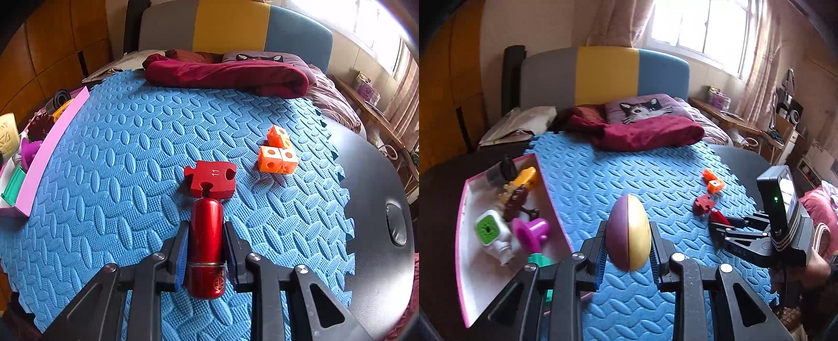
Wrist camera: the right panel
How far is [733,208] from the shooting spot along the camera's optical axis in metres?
0.291

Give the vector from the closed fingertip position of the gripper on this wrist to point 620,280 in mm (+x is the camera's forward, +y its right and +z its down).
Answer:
(46, -8, 87)

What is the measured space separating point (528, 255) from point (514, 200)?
7.8 cm

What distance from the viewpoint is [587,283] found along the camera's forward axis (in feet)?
0.206

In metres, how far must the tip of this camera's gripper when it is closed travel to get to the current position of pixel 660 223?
0.135

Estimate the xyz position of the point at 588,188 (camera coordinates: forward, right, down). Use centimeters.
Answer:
(28.8, -7.0, 1.1)

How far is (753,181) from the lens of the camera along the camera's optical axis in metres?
0.391

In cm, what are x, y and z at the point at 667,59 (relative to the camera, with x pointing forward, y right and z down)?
(79.4, 26.0, -80.4)

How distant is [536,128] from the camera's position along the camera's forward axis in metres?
0.516

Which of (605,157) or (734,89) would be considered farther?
(734,89)

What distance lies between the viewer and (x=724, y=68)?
42.76 inches

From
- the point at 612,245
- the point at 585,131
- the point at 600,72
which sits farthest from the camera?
the point at 600,72

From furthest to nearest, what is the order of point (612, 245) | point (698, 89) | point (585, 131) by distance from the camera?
point (698, 89) > point (585, 131) > point (612, 245)

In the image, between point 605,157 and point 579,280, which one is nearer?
point 579,280

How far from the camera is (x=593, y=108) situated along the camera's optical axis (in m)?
0.822

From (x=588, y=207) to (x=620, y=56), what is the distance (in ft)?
3.068

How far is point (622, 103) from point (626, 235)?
850 millimetres

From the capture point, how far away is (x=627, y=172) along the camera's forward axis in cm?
33.4

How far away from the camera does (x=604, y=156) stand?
1.208 feet

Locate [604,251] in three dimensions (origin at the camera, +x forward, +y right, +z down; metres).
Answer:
(0.092, -0.014, 0.041)

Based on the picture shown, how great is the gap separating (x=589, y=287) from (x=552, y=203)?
0.177 meters

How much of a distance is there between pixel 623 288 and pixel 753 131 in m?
1.379

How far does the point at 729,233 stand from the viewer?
191mm

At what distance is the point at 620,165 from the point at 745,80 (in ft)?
5.953

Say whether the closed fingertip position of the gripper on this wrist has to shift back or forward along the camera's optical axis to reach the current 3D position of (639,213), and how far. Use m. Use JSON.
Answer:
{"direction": "back", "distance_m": 0.036}

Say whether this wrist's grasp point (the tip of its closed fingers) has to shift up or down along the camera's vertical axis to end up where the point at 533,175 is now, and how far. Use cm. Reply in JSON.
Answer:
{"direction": "up", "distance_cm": 4.9}

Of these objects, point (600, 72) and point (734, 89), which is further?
point (734, 89)
